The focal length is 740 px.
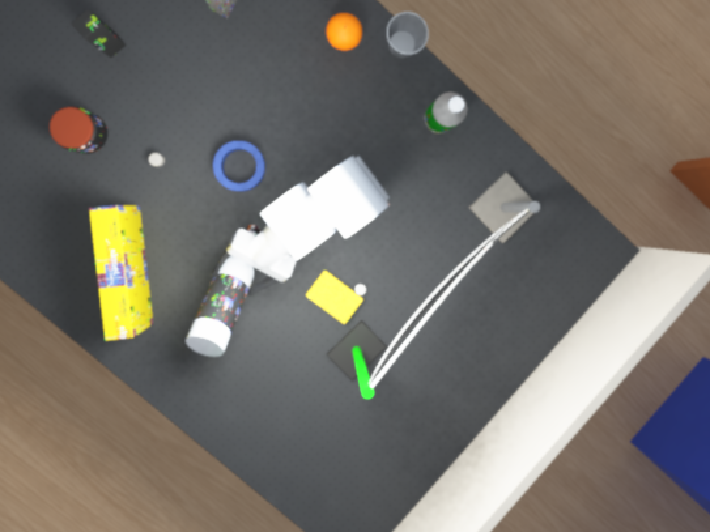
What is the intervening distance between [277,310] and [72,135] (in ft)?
1.848

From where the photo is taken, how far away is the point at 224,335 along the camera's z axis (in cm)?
147.7

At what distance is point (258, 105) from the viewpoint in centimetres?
166.6

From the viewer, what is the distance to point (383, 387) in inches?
67.98

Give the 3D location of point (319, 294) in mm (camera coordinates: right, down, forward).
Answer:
(-78, 64, 1677)

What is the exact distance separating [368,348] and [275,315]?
0.223 m

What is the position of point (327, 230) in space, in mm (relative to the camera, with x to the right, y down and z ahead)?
(-47, -62, 1301)

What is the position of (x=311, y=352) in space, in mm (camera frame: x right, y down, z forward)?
(-97, 196, 1713)

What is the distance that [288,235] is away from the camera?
4.261 feet

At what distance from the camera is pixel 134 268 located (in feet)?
5.151

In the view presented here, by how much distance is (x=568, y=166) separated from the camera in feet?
7.593

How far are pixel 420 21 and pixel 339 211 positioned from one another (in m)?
0.582

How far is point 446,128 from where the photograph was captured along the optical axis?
5.246ft

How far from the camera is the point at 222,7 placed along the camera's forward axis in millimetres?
1566

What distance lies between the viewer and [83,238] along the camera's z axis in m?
1.670
